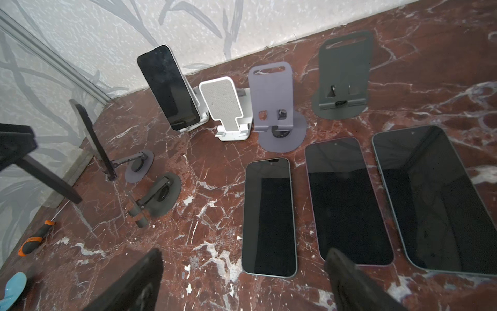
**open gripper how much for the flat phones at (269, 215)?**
7.0 cm

